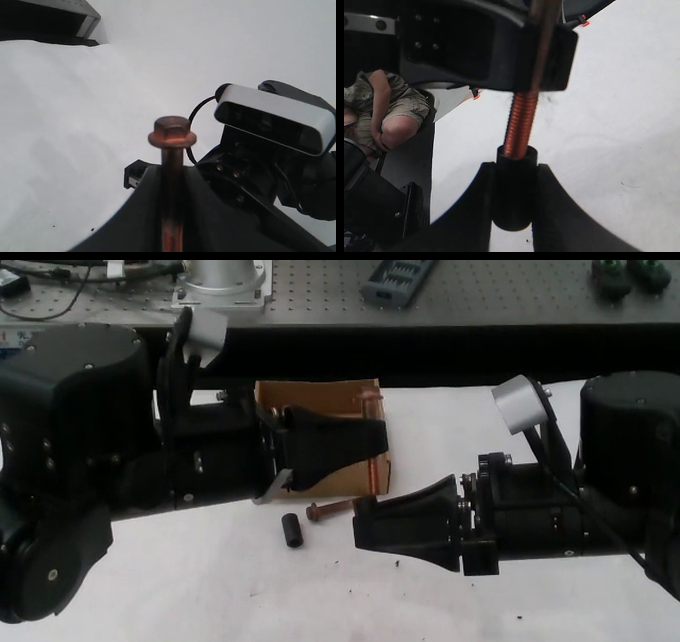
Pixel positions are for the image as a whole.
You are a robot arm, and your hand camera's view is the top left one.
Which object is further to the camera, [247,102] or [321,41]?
[321,41]

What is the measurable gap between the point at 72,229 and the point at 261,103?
0.904 feet

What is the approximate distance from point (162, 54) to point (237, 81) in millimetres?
222

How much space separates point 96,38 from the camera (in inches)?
31.89

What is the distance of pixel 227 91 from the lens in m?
0.190

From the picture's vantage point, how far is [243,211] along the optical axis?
0.184m

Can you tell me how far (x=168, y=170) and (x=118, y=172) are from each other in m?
0.359

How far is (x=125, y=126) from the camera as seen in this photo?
564 millimetres

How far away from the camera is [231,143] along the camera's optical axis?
22.1cm

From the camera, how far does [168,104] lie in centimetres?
76.7

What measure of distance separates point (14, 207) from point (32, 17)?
0.447m

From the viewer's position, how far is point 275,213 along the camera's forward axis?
0.565ft

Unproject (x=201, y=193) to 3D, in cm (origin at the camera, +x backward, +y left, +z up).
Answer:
(-8.9, -1.2, -2.7)

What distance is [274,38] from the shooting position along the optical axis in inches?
24.80

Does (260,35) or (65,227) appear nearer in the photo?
(65,227)

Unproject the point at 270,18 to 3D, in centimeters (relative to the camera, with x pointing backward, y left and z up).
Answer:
(-62.4, -24.4, 23.1)

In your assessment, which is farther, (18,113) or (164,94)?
(164,94)
